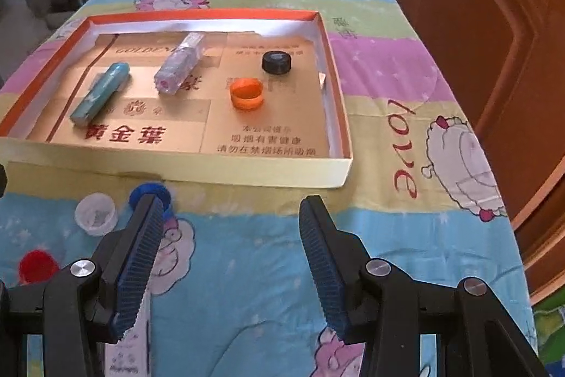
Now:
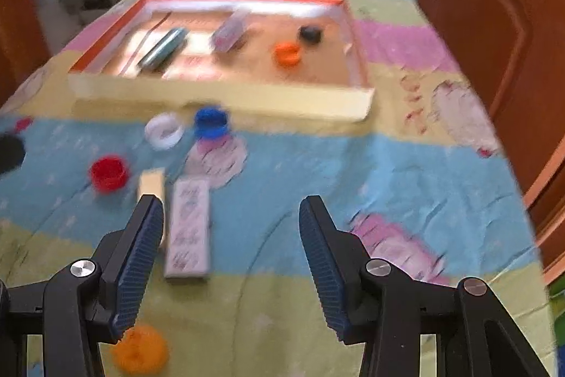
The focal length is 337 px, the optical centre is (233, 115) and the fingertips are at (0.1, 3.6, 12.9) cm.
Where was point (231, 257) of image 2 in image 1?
out of view
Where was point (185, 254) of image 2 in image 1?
out of view
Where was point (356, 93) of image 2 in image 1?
[330, 160]
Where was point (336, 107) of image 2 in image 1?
[306, 174]
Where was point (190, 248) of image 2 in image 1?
out of view
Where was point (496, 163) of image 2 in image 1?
[500, 226]
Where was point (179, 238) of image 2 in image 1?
[117, 363]
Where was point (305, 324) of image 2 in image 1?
out of view
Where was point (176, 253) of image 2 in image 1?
out of view
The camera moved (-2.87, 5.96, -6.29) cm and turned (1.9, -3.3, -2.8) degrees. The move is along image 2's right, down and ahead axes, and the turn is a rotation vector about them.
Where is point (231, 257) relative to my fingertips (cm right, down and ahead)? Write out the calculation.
Same point in image 1: out of view, so can't triangulate
Depth by eye ≈ 19.8 cm
Right of the camera ≈ -0.2 cm
Down from the camera ≈ 8.9 cm
Offset = (right, down, depth) − fingertips = (-0.2, 8.9, 19.8) − (0.1, 3.6, 12.9) = (-0.3, 5.3, 6.9) cm
Is that point where the fingertips would close? no
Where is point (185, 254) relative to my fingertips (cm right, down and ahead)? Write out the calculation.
Same point in image 1: out of view, so can't triangulate
Depth by eye ≈ 18.9 cm
Right of the camera ≈ -2.9 cm
Down from the camera ≈ 8.4 cm
Offset = (right, down, depth) − fingertips = (-2.9, 8.4, 18.9) − (0.1, 3.6, 12.9) = (-3.0, 4.8, 6.0) cm
Is that point where the fingertips would close? no
